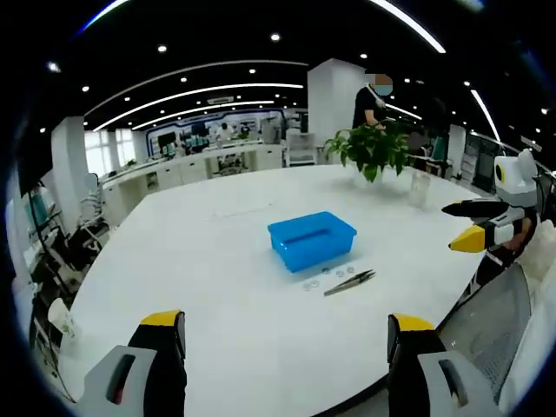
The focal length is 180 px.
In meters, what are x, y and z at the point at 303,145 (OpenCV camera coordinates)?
(0.231, -1.187, 2.554)

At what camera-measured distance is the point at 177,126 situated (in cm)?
410.0

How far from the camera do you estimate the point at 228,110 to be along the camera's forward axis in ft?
14.35

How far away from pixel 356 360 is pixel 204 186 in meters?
0.85

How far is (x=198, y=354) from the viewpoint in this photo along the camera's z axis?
0.19m

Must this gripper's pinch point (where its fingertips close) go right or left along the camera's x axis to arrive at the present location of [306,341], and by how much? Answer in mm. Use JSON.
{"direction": "right", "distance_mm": 22}

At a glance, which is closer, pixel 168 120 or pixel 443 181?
pixel 443 181

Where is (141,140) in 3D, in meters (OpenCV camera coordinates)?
(-4.352, -2.510, 3.682)

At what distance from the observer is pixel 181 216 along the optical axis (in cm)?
53.7

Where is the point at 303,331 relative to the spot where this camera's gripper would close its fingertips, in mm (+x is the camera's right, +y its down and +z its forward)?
(19, 97, 120)

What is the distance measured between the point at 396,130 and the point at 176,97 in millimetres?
5764

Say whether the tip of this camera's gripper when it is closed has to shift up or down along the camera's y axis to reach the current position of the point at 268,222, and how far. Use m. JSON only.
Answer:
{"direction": "up", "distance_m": 0.064}

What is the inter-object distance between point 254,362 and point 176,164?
2.73m

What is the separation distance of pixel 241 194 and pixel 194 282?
42.8cm

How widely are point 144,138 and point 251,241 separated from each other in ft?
19.52

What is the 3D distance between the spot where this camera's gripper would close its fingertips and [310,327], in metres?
0.16

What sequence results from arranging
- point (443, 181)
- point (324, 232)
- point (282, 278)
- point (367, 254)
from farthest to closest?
point (443, 181), point (324, 232), point (367, 254), point (282, 278)

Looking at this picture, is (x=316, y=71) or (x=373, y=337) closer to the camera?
(x=373, y=337)

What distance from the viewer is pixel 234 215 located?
0.54m

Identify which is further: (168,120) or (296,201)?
(168,120)

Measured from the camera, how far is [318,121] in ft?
9.91

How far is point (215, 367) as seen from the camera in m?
0.18

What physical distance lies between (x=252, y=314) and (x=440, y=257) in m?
0.46

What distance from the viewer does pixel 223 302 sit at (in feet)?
0.91

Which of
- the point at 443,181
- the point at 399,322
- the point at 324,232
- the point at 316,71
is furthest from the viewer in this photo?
the point at 316,71

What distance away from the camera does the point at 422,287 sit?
279 millimetres

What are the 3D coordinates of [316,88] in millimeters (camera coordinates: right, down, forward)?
(539, -2593, 2739)
